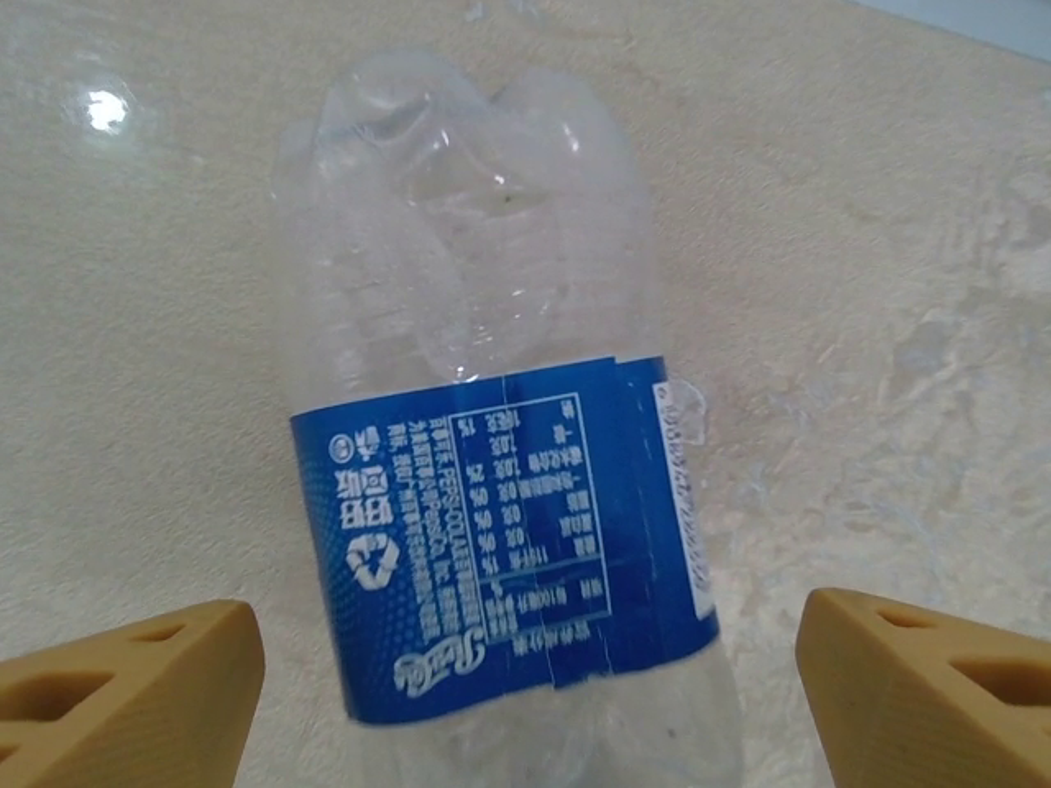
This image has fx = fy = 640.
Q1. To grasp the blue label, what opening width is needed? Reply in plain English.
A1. About 0.051 meters, judging by the image.

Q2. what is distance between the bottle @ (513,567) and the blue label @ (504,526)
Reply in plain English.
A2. Around 0.005 meters, point to point.

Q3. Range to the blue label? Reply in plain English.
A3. Around 0.081 meters.

